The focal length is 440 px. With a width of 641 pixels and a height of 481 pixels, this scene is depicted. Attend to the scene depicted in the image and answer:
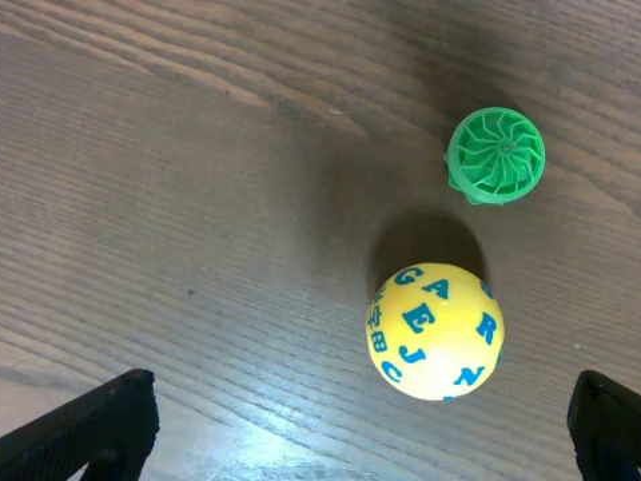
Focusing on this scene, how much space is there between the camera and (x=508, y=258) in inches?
9.52

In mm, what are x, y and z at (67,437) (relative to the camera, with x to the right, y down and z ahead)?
(-41, 32, 73)

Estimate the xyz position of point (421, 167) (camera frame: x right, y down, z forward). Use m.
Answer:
(0.059, -0.043, 0.251)

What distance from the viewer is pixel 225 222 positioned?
0.842ft

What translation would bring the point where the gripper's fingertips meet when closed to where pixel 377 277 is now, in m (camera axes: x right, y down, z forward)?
(0.026, -0.013, 0.152)

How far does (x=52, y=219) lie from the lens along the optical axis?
26.4 centimetres

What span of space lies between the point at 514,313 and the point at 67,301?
0.840ft

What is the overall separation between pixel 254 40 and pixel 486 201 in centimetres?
16.8

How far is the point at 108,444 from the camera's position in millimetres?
84

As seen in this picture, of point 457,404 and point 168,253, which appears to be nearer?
point 457,404

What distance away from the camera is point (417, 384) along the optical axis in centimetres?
18.6

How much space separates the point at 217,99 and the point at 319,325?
0.480 feet

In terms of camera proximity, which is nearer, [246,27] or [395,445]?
[395,445]

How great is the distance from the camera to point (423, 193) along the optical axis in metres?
0.249

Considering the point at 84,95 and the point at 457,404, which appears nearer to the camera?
the point at 457,404

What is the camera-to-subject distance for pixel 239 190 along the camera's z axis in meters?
0.258

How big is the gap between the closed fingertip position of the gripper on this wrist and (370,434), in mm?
164

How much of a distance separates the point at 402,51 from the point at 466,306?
0.162 m

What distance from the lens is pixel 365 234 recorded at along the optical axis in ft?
0.819

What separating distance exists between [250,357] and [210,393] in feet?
0.098

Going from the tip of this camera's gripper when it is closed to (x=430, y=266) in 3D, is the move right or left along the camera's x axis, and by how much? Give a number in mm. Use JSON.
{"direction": "right", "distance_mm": 45}

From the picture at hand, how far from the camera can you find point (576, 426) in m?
0.092

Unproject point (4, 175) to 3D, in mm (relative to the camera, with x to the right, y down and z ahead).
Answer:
(-185, -38, 269)

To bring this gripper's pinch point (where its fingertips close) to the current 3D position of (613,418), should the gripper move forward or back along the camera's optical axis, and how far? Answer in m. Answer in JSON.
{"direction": "back", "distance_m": 0.017}

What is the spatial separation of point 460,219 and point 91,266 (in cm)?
21.4
